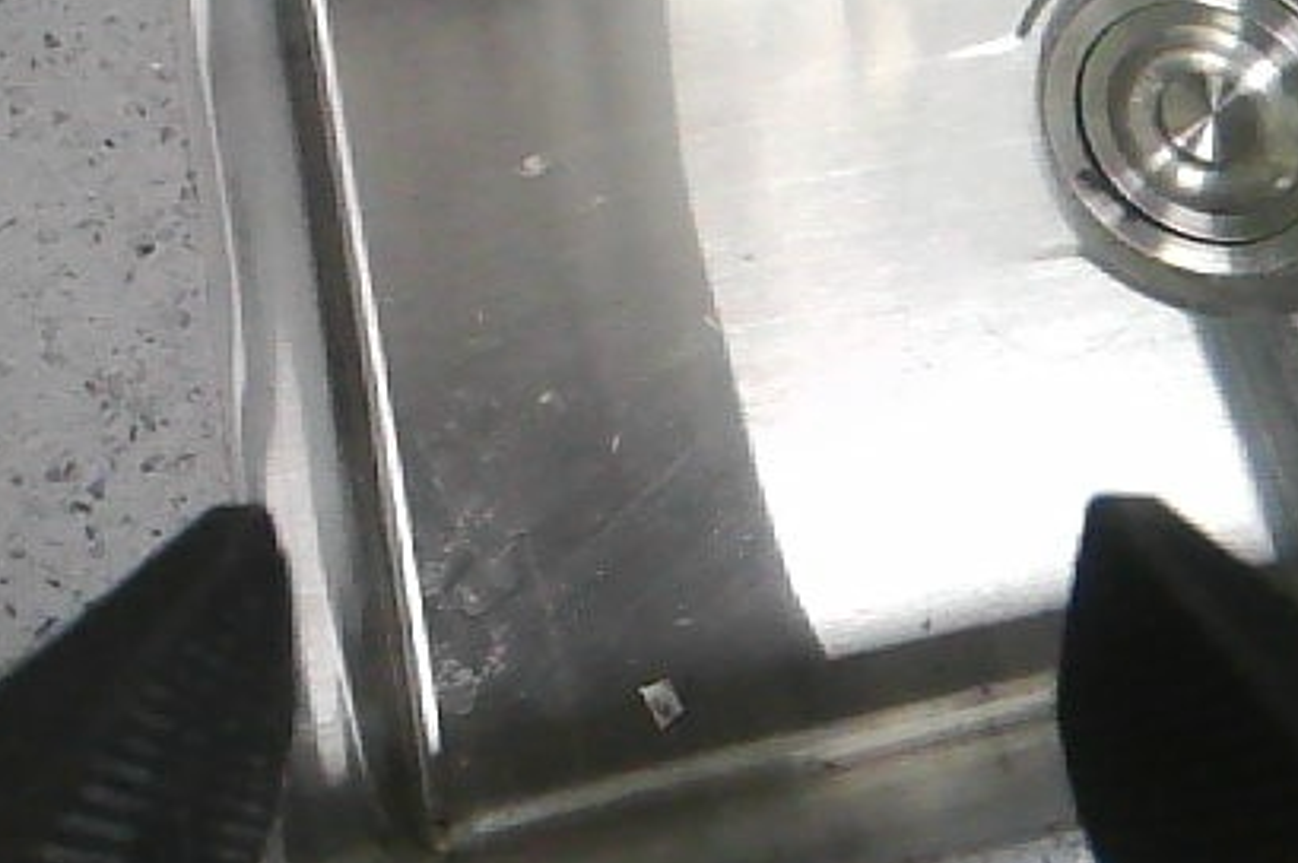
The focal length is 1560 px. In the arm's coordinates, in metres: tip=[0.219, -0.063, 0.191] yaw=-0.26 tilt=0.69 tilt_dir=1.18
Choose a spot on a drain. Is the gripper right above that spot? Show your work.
Drain: pixel (1207, 125)
Where the gripper would land: (525, 670)
Error right in the picture ≈ 0.218 m
Error up in the picture ≈ 0.174 m
Picture right, in the arm's axes = (cos(yaw), sin(yaw)) = (cos(-0.26), sin(-0.26)) = (0.966, -0.257)
Picture up, in the arm's axes = (-sin(yaw), cos(yaw)) = (0.257, 0.966)
Move = error right × picture right + error up × picture up = 0.218 × (0.966, -0.257) + 0.174 × (0.257, 0.966) = (0.255, 0.112) m
New position = tip + move = (0.219, -0.063) + (0.255, 0.112) = (0.474, 0.049) m
Distance to move = √(0.255² + 0.112²) = 0.279 m
Lined up (within 0.02 m)? 0.279 ≥ 0.02, so no
